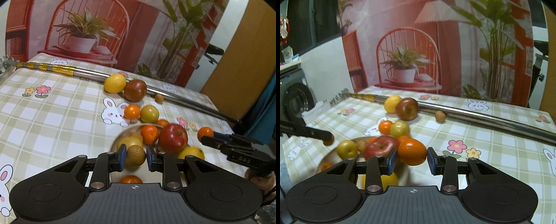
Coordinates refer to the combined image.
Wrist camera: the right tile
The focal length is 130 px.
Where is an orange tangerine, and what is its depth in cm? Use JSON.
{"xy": [412, 152], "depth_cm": 13.3}
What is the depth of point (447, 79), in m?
0.647
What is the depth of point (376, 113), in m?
0.420
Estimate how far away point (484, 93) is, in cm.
58.6
